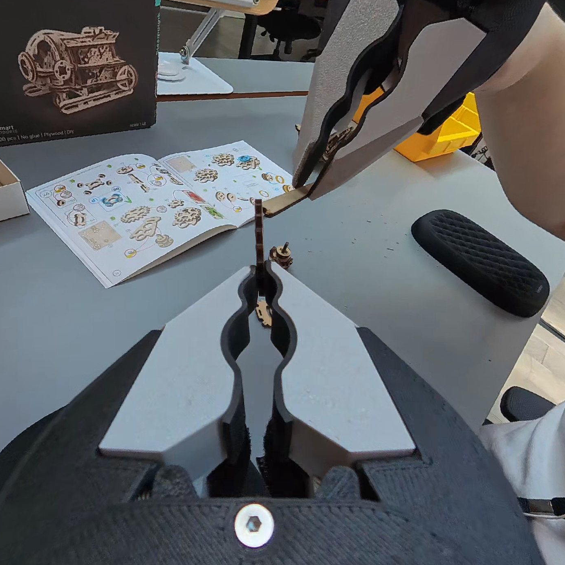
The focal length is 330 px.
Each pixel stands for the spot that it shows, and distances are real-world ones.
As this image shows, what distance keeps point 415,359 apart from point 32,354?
0.312m

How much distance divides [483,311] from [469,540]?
15.92 inches

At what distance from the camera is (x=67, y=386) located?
0.661 ft

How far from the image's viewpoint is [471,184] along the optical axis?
2.178 feet

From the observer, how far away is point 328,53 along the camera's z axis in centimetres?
17.3

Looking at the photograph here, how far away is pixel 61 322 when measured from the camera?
22.9cm

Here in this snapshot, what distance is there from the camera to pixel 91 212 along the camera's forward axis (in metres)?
0.301

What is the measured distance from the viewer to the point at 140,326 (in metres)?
0.247

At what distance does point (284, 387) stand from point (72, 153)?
0.405 m

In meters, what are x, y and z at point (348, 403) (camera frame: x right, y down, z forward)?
(0.015, 0.027, 0.073)

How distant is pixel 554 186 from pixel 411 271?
0.488 feet

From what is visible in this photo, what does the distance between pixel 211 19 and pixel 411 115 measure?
21.55 inches

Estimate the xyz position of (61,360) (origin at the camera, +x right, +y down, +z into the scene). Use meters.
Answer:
(-0.150, 0.053, 0.211)

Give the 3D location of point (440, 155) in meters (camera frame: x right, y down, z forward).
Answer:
(0.329, -0.262, 0.726)

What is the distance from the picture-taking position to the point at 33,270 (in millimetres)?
249

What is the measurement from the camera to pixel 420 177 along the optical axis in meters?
0.613

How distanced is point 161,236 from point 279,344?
0.230 metres

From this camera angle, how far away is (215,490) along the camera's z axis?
0.573 feet
